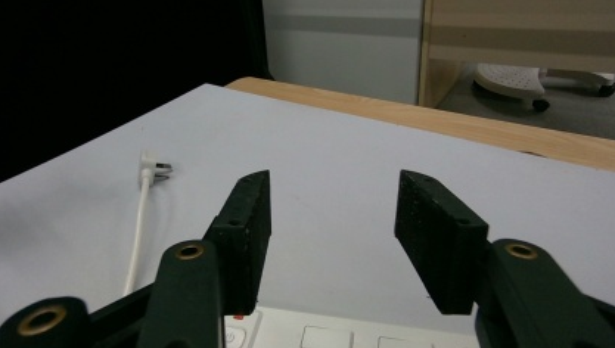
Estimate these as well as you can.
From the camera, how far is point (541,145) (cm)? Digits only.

36.4

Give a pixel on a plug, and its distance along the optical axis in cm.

(149,164), 36.0 cm

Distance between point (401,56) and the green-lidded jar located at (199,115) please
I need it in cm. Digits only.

can't see any green-lidded jar

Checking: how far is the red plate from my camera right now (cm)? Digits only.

red plate not found

